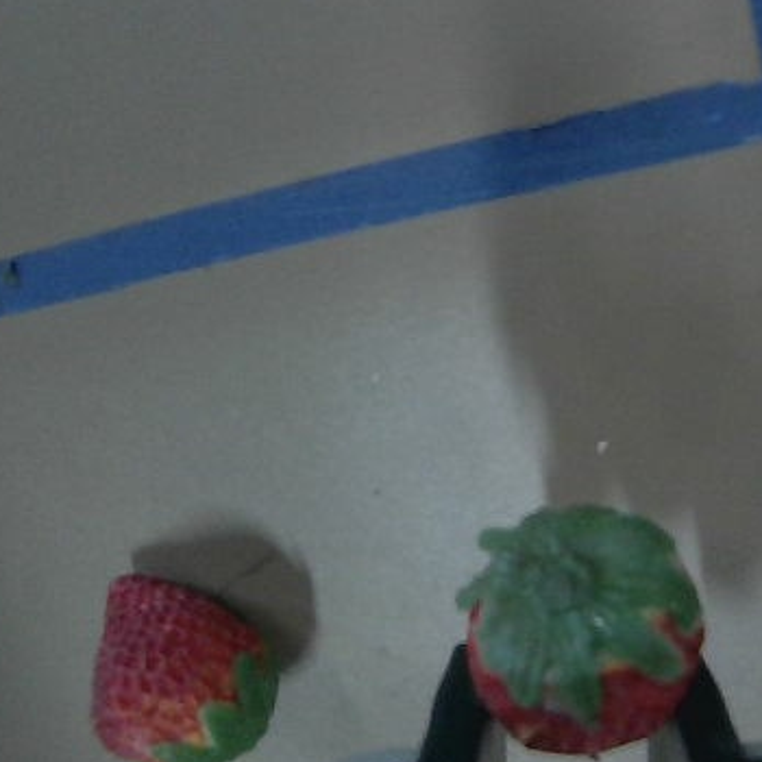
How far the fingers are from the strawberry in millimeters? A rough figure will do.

~33 mm

